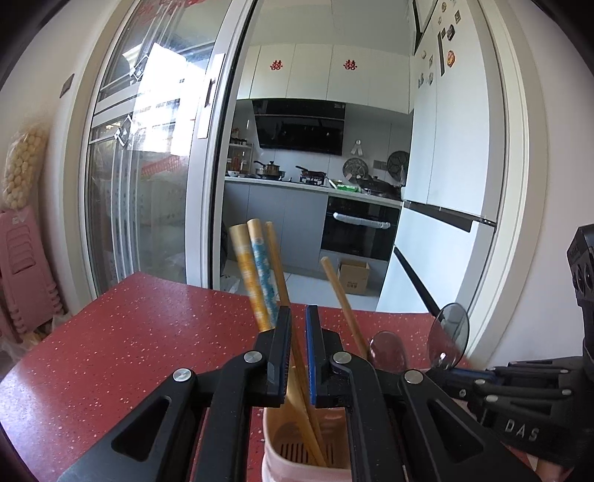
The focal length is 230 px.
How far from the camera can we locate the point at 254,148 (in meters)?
2.284

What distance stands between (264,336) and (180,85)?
24.01 inches

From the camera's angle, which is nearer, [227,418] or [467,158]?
[227,418]

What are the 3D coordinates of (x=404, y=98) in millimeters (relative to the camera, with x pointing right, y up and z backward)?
(918, 1369, -1521)

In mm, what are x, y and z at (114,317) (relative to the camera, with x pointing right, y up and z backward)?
(-341, -118, -308)

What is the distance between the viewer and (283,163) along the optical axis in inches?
89.33

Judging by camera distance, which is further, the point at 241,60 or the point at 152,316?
the point at 241,60

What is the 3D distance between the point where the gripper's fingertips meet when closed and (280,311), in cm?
1.8

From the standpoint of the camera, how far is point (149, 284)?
0.449m

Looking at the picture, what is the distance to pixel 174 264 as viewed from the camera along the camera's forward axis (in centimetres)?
61.9

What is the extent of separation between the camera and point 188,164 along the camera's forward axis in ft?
1.556

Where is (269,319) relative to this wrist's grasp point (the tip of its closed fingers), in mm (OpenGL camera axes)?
(-17, -4, 1)

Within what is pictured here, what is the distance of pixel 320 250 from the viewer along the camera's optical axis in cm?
193.3

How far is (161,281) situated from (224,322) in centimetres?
22.6

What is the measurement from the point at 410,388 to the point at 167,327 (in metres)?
0.387

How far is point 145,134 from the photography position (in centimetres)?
45.9

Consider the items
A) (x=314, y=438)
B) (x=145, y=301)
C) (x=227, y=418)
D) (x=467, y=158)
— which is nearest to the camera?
(x=227, y=418)

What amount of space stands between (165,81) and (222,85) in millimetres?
213

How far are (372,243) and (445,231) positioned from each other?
1211 mm

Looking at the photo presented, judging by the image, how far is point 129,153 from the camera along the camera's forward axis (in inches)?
19.17

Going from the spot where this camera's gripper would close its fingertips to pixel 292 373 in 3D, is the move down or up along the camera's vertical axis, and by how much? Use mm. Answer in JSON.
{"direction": "down", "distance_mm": 35}

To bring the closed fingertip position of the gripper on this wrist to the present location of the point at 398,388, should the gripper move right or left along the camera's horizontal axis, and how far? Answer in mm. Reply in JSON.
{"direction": "right", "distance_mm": 35}

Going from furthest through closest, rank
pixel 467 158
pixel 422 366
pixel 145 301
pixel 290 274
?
pixel 290 274 → pixel 467 158 → pixel 145 301 → pixel 422 366

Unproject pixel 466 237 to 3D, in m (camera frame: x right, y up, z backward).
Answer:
(0.433, 0.041, -0.481)

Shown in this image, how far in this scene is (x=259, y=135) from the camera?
2182 mm

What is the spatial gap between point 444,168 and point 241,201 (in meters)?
1.664

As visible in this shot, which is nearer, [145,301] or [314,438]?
[314,438]
